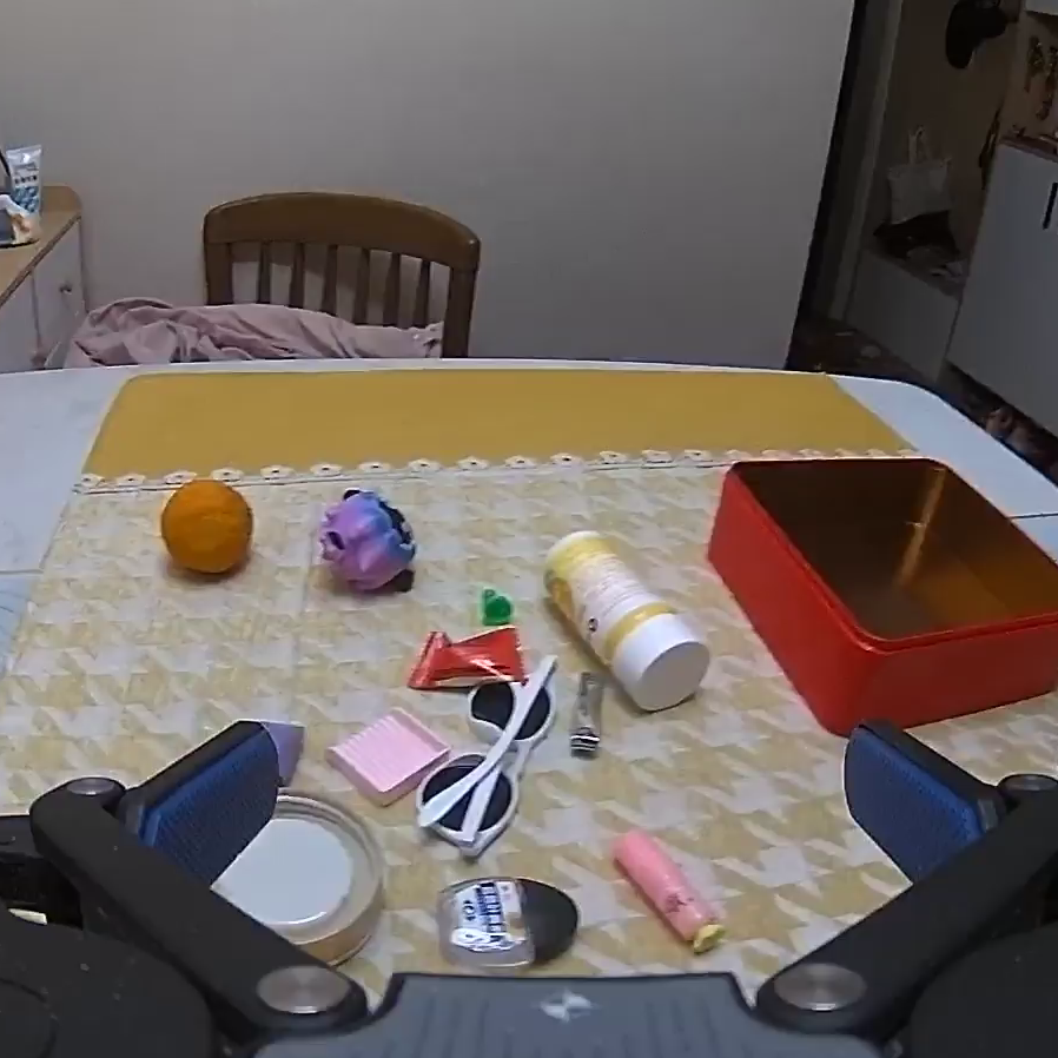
Prompt: Drag the orange ball horizontally toward the nearest side edge of the frame. Which of its sides is at the back, right or left?
Response: right

Prompt: After exchanging the two side halves of this picture, would the right half contain the purple toy?
Response: yes

